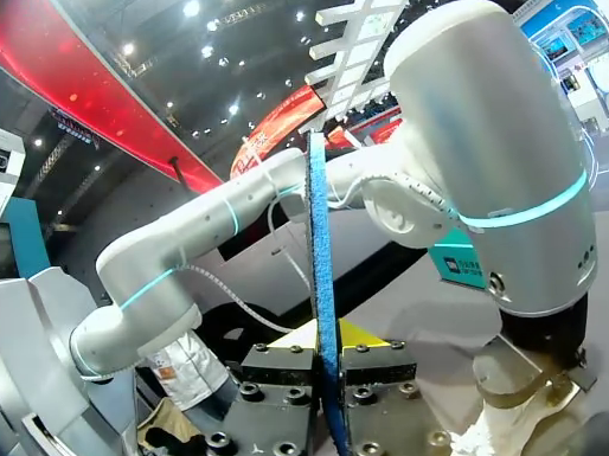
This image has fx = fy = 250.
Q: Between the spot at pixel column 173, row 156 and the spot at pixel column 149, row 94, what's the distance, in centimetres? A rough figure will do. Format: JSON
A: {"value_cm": 202}
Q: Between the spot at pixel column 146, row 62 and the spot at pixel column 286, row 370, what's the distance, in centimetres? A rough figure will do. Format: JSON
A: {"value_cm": 619}
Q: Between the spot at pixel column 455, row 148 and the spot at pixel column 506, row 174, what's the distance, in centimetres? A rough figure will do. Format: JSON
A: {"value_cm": 3}
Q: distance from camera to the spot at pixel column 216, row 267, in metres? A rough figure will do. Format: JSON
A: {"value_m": 2.64}
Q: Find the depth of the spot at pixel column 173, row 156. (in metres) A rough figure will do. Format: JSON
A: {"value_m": 6.13}
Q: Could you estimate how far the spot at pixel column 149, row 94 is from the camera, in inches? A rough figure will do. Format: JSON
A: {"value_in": 176}
